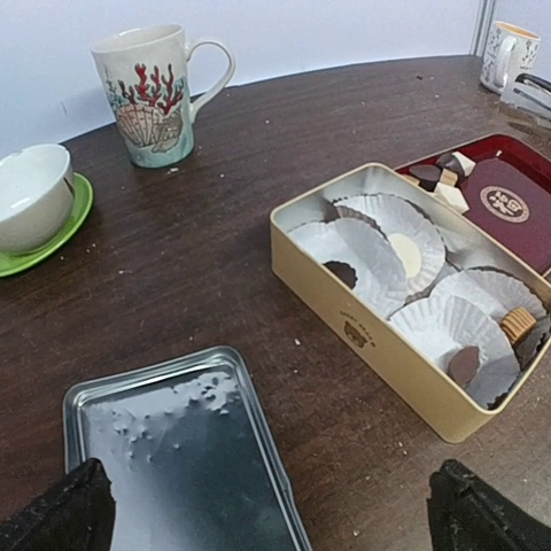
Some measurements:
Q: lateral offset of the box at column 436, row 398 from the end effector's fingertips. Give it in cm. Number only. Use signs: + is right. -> +9.1
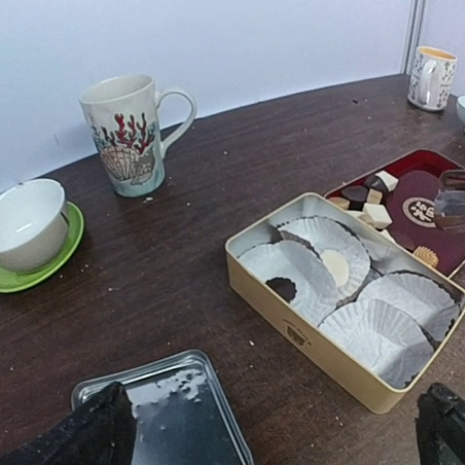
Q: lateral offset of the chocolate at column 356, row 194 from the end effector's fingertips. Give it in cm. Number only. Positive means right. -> +9.3
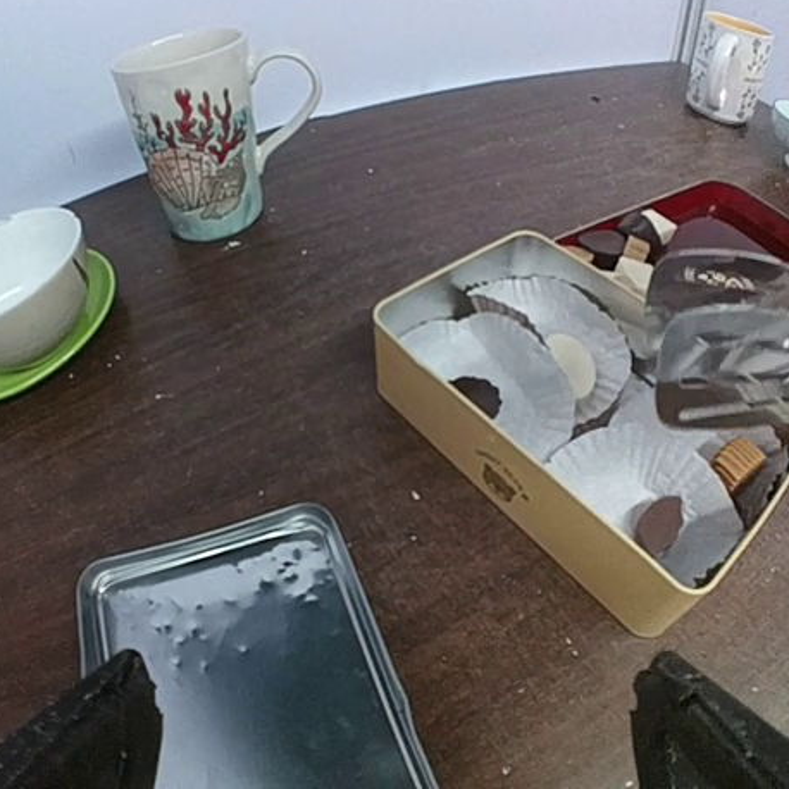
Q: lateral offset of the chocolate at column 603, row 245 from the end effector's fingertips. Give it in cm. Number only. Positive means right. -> +13.3
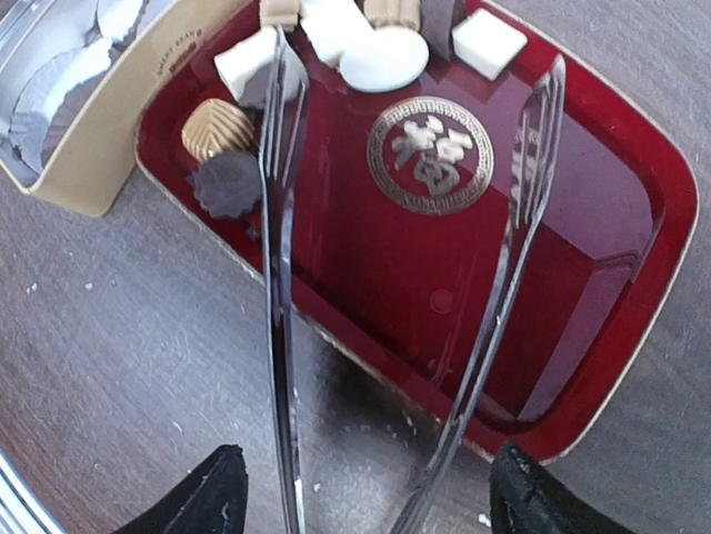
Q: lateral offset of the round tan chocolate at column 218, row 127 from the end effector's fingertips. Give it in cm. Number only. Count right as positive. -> -6.2
